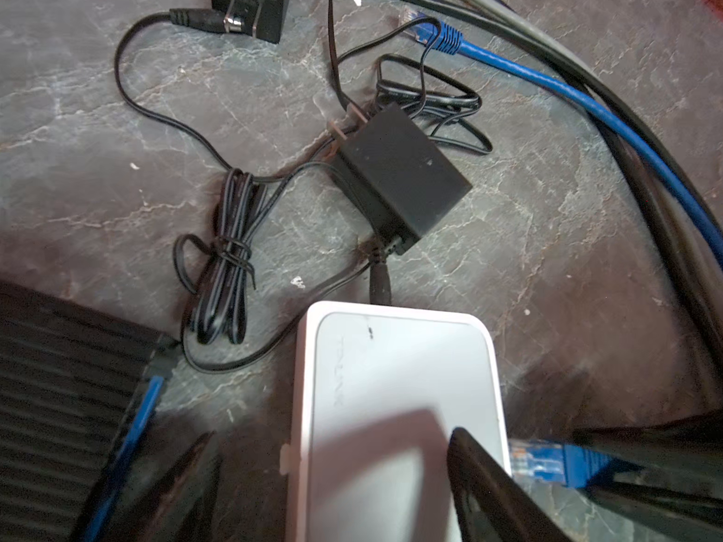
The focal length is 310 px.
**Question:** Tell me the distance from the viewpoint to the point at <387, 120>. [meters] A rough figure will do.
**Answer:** 0.13

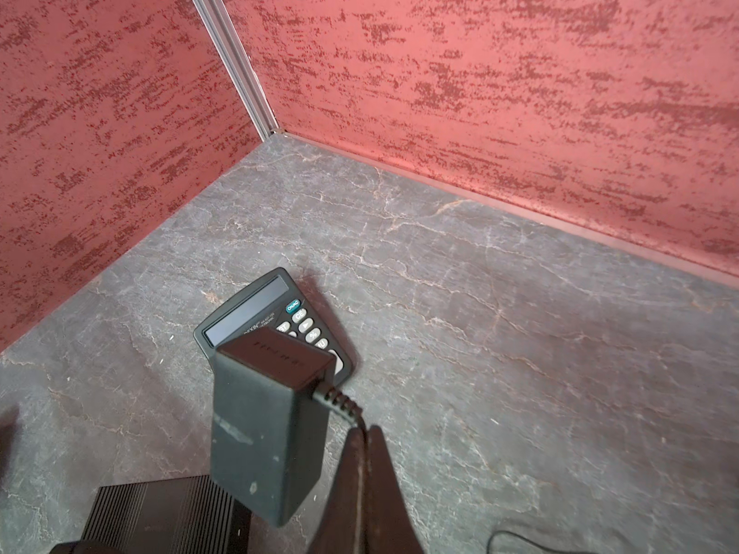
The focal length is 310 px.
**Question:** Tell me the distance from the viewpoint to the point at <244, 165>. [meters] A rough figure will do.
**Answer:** 0.59

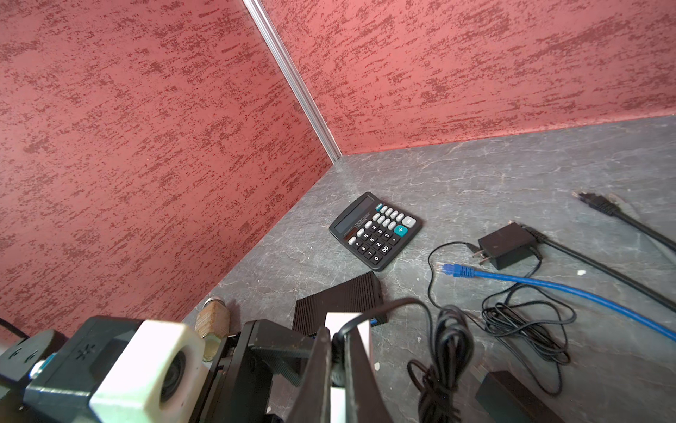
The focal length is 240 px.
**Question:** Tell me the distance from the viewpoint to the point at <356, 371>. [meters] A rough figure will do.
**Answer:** 0.07

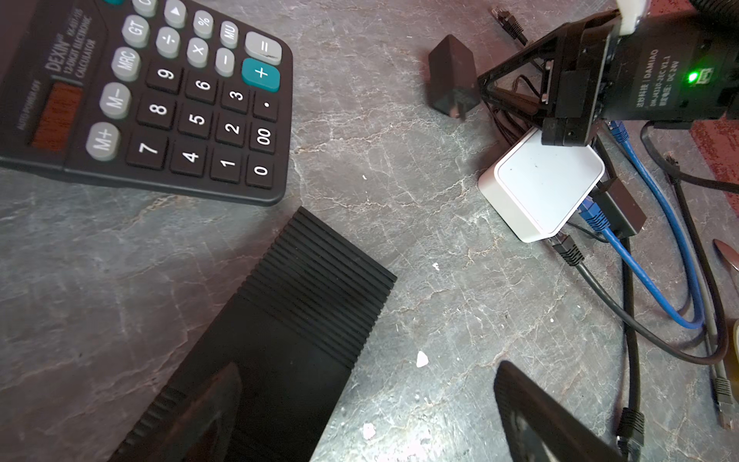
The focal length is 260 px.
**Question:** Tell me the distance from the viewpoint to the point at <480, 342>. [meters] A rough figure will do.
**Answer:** 0.18

